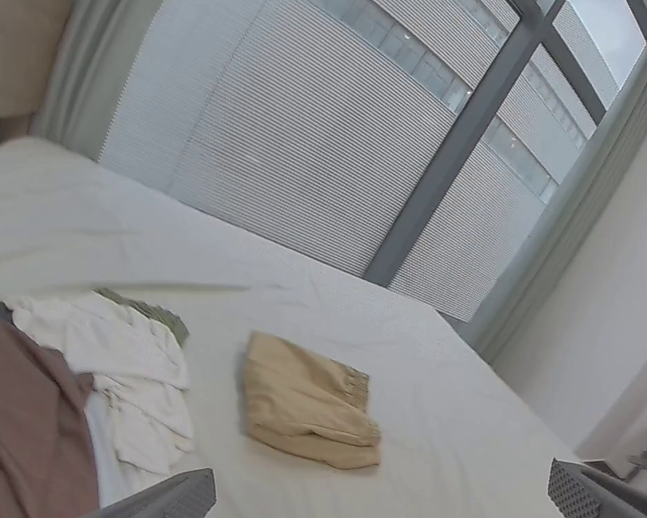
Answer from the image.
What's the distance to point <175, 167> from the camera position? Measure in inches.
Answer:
53.6 inches
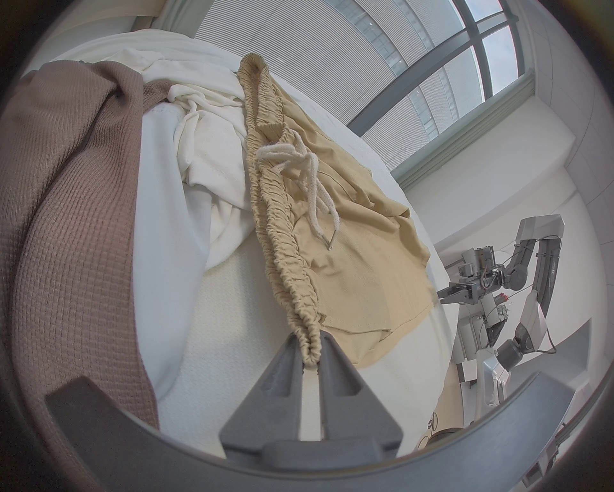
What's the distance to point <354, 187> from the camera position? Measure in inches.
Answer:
8.6 inches
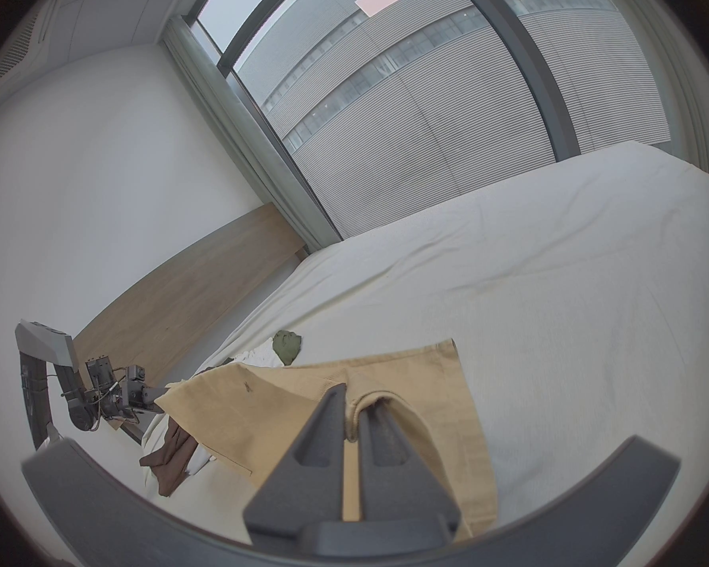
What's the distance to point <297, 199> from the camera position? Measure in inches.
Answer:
46.6 inches
